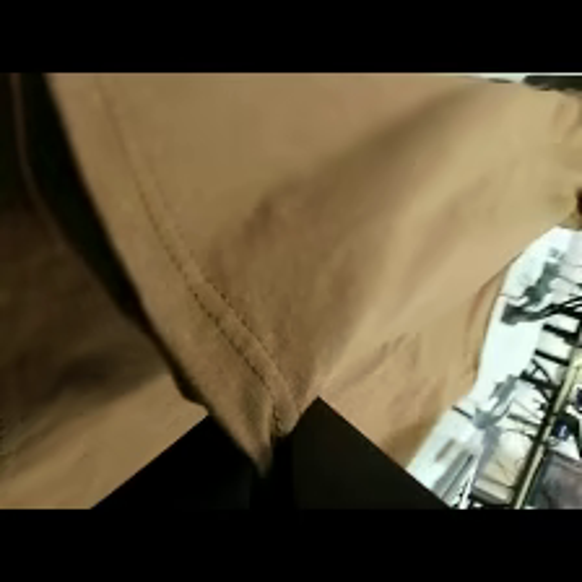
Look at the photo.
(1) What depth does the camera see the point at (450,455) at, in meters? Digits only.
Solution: 0.84
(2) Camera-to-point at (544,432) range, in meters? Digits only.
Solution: 2.85
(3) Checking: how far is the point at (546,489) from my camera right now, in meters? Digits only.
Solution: 3.06
